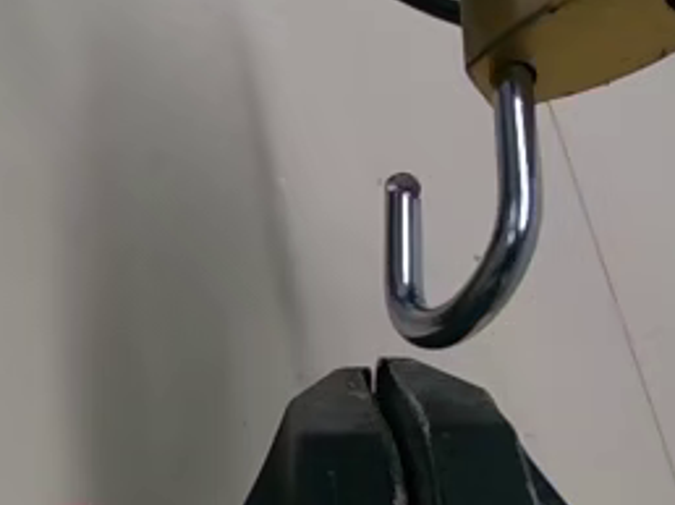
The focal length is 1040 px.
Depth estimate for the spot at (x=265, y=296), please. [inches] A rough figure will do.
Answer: Maybe 12 inches.
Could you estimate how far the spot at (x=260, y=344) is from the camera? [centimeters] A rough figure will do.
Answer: I'd estimate 30 centimeters.
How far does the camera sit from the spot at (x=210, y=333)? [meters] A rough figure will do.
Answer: The spot at (x=210, y=333) sits about 0.29 meters away.
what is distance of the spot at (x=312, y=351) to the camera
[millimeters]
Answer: 305 millimeters.
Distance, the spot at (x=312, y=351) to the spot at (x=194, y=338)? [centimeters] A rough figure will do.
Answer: Just about 4 centimeters.
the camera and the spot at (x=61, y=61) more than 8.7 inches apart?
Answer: yes
